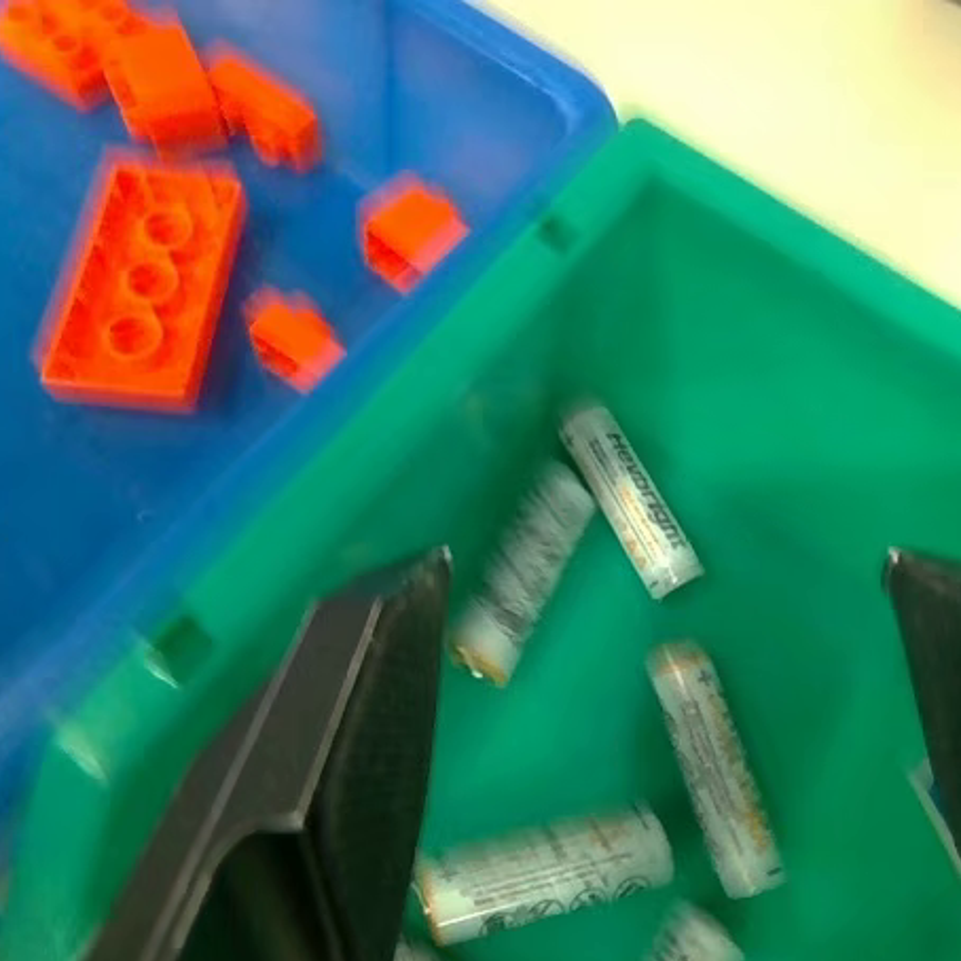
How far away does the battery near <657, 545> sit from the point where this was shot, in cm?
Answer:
19.9 cm
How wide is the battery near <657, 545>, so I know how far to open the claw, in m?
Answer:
0.014 m
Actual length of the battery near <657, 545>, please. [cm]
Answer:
4.9 cm
